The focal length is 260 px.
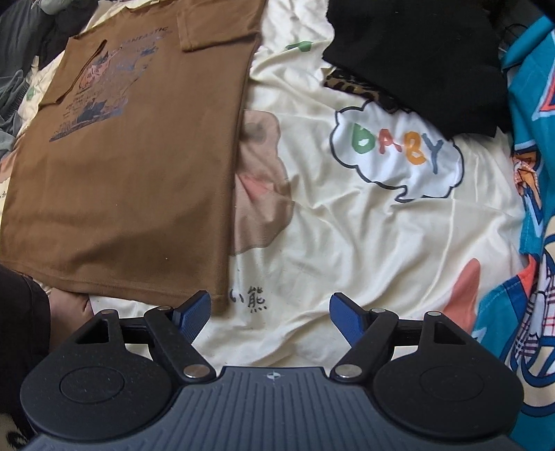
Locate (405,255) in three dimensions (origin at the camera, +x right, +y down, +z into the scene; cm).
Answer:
(13.4, 2.2, 24.2)

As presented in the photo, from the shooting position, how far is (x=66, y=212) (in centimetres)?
28.7

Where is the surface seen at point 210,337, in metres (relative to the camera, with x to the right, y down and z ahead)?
(-0.068, 0.110, 0.252)

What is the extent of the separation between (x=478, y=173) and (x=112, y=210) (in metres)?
0.470

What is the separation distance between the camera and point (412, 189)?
0.261 m

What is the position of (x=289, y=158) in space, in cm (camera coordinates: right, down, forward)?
(1.5, -8.2, 27.3)

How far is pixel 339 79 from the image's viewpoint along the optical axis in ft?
0.907

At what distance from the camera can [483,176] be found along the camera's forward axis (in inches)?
9.76

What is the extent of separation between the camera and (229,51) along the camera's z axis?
0.309 meters

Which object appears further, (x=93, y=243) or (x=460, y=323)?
(x=93, y=243)

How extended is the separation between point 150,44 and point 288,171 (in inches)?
15.09

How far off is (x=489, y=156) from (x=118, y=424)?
417mm

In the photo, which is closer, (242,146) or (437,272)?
(437,272)

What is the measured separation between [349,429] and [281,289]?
0.214 metres

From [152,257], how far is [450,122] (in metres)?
0.392

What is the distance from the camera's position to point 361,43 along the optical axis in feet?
0.805

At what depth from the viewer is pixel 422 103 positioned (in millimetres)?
245

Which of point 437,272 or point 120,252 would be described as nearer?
point 437,272

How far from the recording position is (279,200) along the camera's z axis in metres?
0.261

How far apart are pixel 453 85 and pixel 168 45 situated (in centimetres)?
44.6

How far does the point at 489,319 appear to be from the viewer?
195 millimetres
